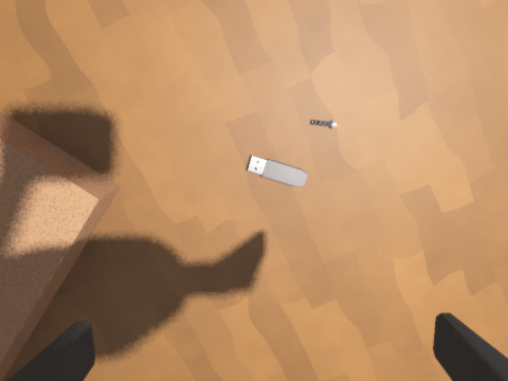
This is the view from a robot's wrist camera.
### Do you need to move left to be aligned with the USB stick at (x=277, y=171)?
nope

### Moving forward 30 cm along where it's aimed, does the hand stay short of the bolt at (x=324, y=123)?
nope

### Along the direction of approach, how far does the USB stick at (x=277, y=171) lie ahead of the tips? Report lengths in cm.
The gripper's remaining advance to be level with the USB stick at (x=277, y=171) is 18.0 cm.

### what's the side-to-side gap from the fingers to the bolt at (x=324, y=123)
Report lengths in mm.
Lining my fingers up with the bolt at (x=324, y=123) takes a sideways move of 47 mm right.

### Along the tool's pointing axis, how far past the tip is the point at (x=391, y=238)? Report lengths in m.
In the gripper's forward direction, the gap from the tips to the point at (x=391, y=238) measures 0.188 m.

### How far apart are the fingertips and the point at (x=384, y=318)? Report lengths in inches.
Measured from the fingertips, the point at (x=384, y=318) is 9.5 in away.

